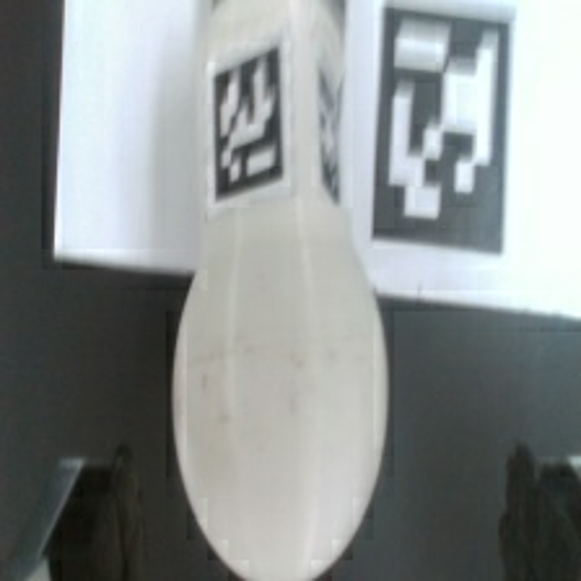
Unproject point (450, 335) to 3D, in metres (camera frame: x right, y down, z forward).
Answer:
(0.058, 0.011, 0.152)

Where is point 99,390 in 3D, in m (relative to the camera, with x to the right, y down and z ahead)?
(-0.070, 0.021, 0.148)

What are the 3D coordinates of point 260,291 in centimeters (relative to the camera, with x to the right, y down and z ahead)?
(-0.8, 0.1, 9.7)

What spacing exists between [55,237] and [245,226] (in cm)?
8.4

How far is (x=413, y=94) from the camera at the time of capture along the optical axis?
0.147 meters

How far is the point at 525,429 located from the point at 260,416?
113mm

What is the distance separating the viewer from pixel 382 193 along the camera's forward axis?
0.487 feet

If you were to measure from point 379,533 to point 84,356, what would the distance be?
114 mm

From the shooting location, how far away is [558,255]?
15.2 centimetres

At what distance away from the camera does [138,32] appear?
142mm

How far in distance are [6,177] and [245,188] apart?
96 millimetres

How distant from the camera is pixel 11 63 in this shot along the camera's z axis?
0.142m

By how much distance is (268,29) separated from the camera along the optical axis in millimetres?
104

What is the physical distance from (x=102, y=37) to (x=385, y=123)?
0.328 feet

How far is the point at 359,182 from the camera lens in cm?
14.8

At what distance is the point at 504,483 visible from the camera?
0.156 m

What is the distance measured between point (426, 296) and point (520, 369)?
39 mm

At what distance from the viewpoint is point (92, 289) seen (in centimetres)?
14.7
